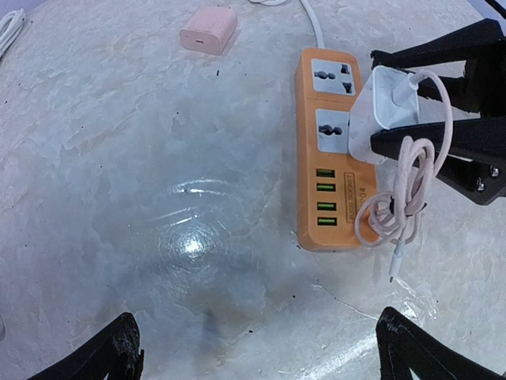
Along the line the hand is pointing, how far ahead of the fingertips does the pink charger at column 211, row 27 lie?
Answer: Looks like 20cm.
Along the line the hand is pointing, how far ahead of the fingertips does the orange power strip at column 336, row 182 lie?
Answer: Looks like 10cm.
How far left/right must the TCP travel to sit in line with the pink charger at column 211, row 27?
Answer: 4cm left, more or less.
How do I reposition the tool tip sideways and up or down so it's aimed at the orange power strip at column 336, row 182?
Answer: It needs 5cm right and 2cm up.
